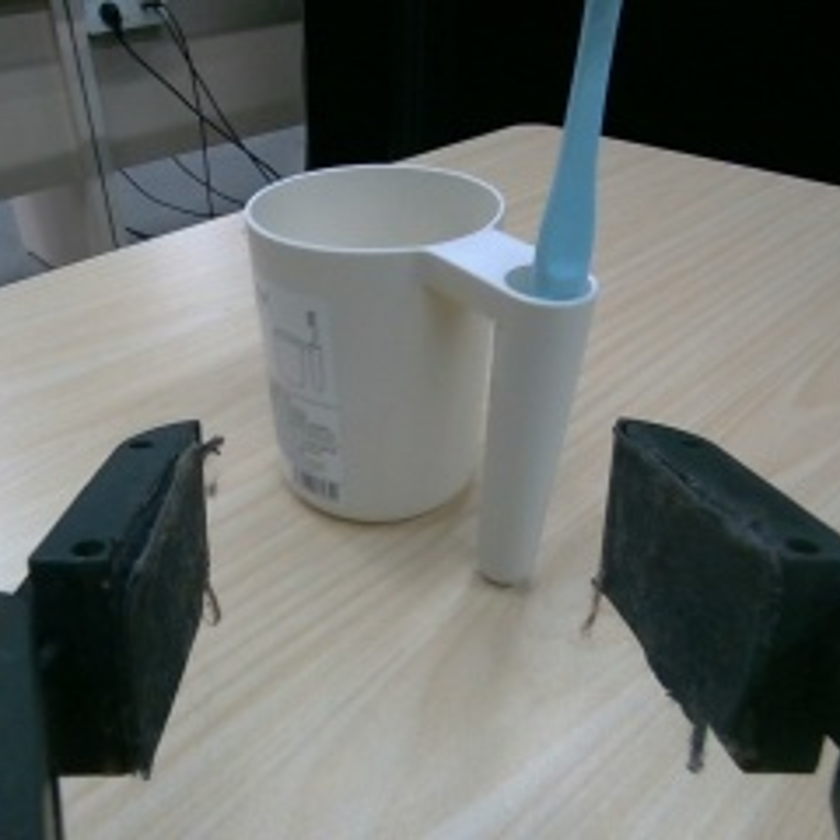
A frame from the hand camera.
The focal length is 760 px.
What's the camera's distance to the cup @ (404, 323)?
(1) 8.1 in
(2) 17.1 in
(1) 8.1 in
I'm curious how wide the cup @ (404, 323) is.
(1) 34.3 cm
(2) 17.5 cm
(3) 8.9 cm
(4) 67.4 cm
(3) 8.9 cm
